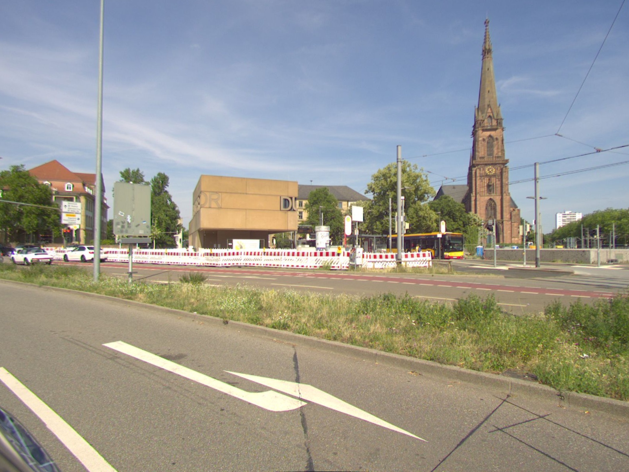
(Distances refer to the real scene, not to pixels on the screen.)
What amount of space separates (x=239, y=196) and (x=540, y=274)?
25204mm

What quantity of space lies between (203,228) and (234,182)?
4.97 meters

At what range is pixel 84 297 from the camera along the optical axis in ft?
35.8

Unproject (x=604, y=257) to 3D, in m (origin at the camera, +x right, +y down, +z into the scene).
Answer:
(27.40, 1.96, 36.32)

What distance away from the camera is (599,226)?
107ft

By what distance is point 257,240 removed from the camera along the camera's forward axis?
4102cm

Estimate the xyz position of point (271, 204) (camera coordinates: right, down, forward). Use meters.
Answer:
(-4.13, -2.93, 37.47)

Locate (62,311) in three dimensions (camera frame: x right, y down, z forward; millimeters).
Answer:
(-5606, 1627, 8915)

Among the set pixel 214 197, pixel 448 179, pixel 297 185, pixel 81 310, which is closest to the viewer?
pixel 81 310

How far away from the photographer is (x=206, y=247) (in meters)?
38.9

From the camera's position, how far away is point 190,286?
11641 millimetres

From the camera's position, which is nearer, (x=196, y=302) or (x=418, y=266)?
(x=196, y=302)

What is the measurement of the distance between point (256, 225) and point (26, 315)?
28.6 m

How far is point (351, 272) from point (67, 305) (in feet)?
43.4

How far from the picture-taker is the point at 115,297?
10195mm

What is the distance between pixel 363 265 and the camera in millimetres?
20350

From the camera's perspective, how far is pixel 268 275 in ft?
67.0

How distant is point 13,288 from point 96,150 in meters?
5.59

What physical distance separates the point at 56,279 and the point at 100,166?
432cm

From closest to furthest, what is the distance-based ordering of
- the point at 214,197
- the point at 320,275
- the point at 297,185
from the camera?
the point at 320,275
the point at 214,197
the point at 297,185

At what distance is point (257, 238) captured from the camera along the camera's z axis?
41.0 m

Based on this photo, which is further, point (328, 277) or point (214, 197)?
point (214, 197)
